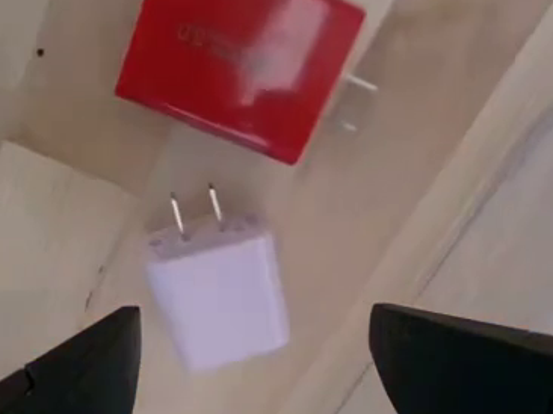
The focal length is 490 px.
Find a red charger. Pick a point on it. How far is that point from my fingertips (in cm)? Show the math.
Where the fingertips would meet: pixel (263, 328), depth ≈ 10.9 cm
Red charger: pixel (242, 40), depth ≈ 12.5 cm
Forward = object depth - fingertip depth = 12.5 - 10.9 = 1.6 cm
Right of the fingertips ≈ -0.4 cm
Down from the fingertips ≈ -7.1 cm
Total distance = sqrt(forward^2 + right^2 + down^2) = sqrt(1.6^2 + (-0.4)^2 + (-7.1)^2) = 7.3 cm
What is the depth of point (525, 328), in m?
0.211
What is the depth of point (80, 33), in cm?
14.6
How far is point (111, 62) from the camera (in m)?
0.150
